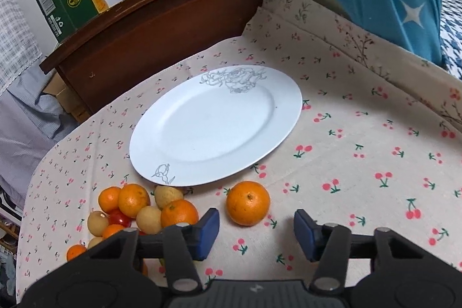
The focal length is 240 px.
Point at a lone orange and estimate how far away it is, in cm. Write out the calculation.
Position in the image: (247, 203)
Edges: (229, 218), (265, 189)
Apparent span = sqrt((265 - 229)**2 + (218 - 189)**2) = 46 px
Actual span ~ 3.5 cm
Depth = focal length * actual span / apparent span = 240 * 3.5 / 46 = 18.3 cm
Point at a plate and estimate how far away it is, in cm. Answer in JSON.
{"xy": [215, 126], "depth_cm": 26.3}
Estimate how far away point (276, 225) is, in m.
0.175
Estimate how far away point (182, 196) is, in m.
0.206
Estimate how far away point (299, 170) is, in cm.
20.0
